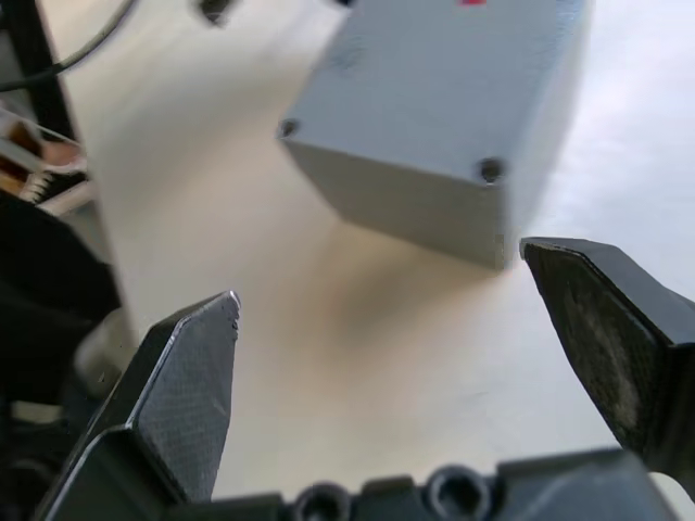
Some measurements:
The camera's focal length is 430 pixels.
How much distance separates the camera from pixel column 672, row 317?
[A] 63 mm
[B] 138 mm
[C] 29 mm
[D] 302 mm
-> [A] 63 mm
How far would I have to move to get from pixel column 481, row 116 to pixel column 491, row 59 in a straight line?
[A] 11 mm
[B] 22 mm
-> [B] 22 mm
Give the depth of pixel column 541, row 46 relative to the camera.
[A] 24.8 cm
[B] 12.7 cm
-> [B] 12.7 cm
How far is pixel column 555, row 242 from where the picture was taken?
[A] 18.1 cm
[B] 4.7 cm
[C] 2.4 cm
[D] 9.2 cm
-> [D] 9.2 cm
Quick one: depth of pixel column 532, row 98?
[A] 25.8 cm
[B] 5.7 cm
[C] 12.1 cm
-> [C] 12.1 cm
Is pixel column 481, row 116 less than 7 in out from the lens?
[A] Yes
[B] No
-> [A] Yes
